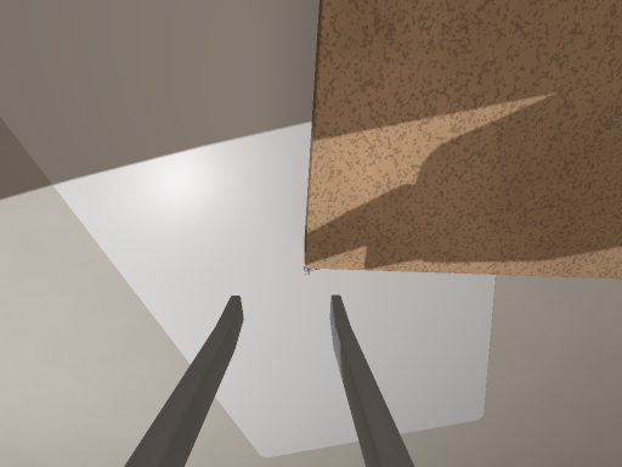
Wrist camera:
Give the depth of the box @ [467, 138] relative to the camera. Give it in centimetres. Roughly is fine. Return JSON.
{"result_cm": 14}
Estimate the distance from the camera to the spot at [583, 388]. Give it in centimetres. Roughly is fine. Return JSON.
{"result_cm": 31}
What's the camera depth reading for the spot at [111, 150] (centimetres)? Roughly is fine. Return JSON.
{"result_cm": 17}
